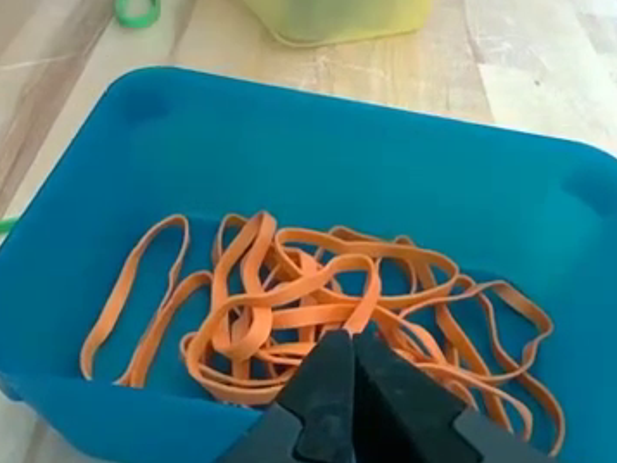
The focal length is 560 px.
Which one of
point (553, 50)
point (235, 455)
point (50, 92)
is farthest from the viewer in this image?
point (553, 50)

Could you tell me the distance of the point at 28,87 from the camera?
11.73 inches

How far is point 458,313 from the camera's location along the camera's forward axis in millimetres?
222

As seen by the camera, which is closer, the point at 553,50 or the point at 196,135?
the point at 196,135

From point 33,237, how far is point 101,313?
58 mm

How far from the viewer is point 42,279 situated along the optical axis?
16.2 centimetres

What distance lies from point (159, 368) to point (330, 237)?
0.258ft

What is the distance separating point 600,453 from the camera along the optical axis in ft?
0.560

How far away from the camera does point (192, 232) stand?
23.6cm

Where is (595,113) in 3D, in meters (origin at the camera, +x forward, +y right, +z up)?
(0.348, 0.175, 0.072)

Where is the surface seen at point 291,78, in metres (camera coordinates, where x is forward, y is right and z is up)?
(0.334, -0.010, 0.089)

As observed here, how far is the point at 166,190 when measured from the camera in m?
0.233

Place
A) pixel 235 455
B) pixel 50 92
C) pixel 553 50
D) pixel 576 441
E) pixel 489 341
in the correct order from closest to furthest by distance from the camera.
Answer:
pixel 235 455 → pixel 576 441 → pixel 489 341 → pixel 50 92 → pixel 553 50

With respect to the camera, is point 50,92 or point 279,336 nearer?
point 279,336

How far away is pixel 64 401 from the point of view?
13.7 centimetres

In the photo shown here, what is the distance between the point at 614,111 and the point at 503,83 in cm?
6.9

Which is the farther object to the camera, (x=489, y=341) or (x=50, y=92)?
(x=50, y=92)

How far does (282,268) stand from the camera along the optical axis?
206mm

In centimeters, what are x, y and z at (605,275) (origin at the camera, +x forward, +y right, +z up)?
(19.4, 10.3, -1.5)

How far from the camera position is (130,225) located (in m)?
0.226

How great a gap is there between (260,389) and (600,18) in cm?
42.5

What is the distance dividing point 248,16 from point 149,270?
22.5cm

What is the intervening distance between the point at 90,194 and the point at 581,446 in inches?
7.18
